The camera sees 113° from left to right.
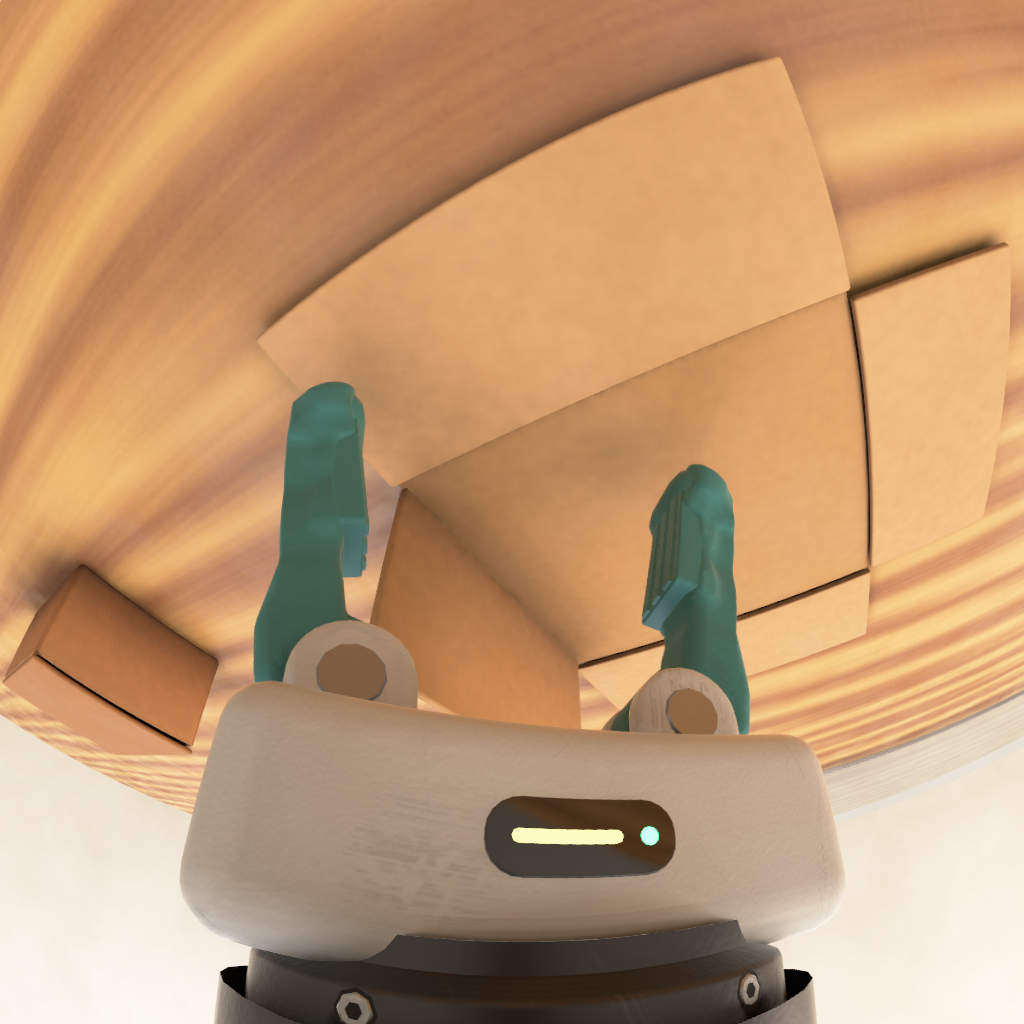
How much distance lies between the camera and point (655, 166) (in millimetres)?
87

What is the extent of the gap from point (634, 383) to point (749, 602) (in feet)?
0.39

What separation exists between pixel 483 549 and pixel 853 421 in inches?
5.02

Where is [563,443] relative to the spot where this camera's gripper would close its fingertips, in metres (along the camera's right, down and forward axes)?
(0.013, -0.006, 0.020)

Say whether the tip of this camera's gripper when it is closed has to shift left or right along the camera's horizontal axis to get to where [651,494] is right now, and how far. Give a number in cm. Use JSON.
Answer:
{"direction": "right", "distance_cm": 4.1}

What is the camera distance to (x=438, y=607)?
14.7 centimetres

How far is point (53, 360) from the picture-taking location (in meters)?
0.12

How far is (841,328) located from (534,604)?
0.471ft

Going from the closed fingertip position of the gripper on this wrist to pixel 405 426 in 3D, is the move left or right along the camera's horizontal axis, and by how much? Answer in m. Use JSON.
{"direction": "left", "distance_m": 0.030}

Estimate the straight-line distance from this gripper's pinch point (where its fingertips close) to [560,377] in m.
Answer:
0.02

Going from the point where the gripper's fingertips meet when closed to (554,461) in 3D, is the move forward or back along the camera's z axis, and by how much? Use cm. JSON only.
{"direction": "forward", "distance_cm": 2.5}

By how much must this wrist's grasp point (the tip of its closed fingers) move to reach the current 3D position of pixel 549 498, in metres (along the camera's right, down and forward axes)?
(0.010, 0.009, 0.035)

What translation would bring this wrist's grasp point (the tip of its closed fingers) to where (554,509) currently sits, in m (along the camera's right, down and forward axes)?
(0.012, 0.012, 0.038)

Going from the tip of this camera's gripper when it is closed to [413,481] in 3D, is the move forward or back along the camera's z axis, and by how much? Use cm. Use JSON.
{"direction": "forward", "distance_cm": 3.1}

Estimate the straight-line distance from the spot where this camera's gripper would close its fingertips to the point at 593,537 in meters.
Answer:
0.06

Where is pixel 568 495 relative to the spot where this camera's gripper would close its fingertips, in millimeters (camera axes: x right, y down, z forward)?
(15, 8, 34)

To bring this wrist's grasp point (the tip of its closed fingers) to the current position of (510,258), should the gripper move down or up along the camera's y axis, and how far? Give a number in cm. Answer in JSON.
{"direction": "up", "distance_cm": 4.2}

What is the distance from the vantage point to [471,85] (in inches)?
3.17

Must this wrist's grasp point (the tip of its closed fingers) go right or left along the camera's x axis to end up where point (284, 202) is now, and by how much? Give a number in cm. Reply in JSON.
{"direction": "left", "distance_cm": 5.5}

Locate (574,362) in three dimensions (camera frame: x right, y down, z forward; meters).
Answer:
(0.015, -0.036, 0.122)
